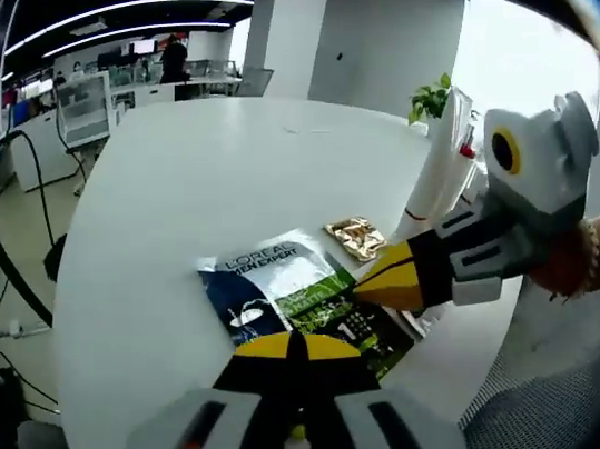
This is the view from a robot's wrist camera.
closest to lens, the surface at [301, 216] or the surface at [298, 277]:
the surface at [298, 277]
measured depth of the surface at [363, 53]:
263 centimetres
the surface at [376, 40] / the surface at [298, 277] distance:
357 centimetres
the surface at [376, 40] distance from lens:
239 centimetres
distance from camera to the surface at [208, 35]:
359 centimetres
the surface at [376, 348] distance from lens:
16 centimetres
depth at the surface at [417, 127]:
129 centimetres
